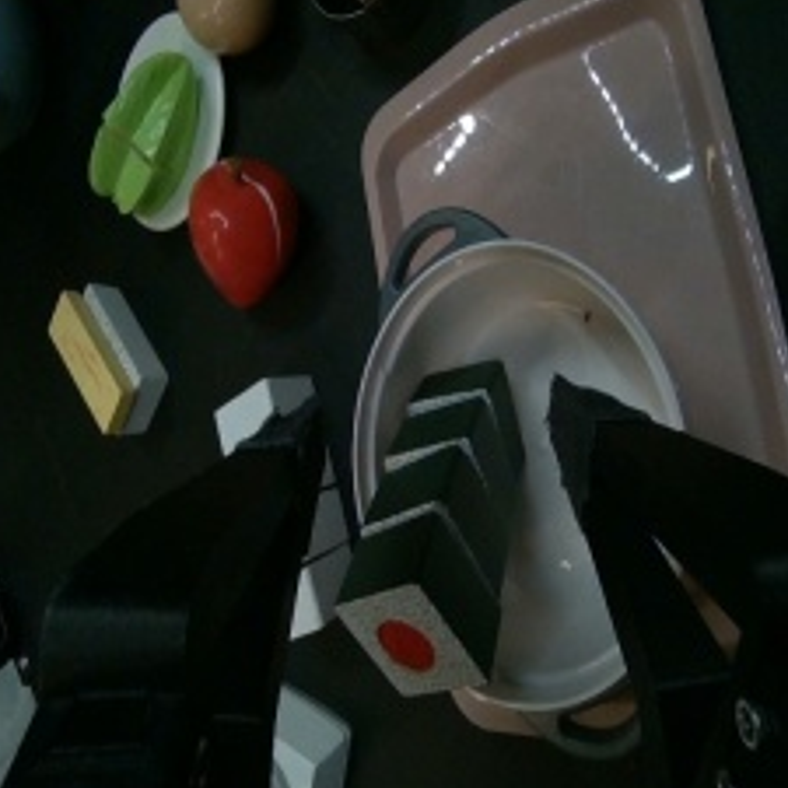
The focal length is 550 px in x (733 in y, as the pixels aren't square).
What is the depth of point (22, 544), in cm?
42.8
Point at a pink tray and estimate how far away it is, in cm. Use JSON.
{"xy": [628, 113], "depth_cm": 22.4}
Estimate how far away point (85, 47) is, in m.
0.402
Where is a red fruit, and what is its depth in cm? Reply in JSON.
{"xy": [243, 229], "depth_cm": 27.0}
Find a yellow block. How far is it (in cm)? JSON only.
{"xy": [103, 351], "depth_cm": 33.8}
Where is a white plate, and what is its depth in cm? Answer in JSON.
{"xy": [208, 103], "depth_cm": 32.6}
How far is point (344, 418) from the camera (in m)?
0.287
